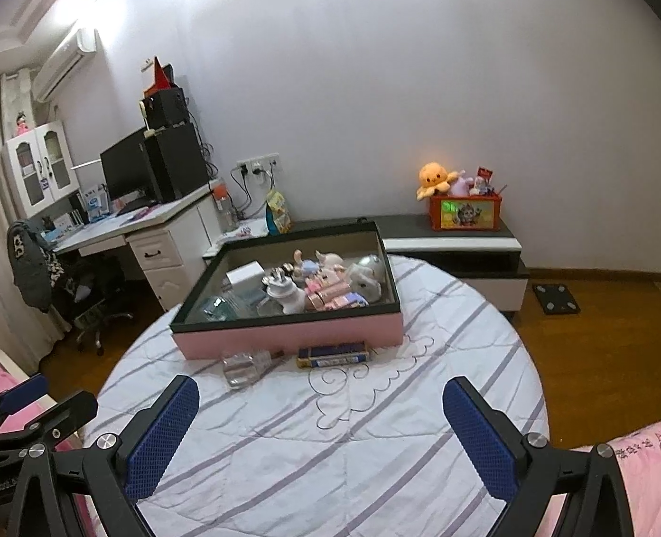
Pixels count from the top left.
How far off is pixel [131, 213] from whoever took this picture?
Pixel [131, 213] sits about 137.2 centimetres away.
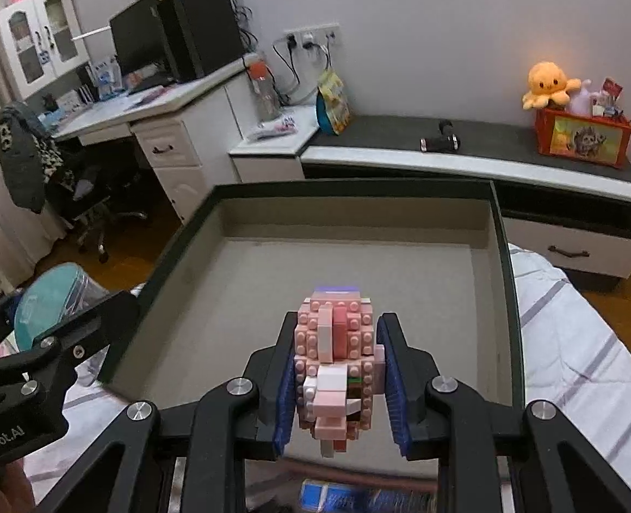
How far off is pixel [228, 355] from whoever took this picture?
Pixel [228, 355] sits about 25.4 centimetres away.
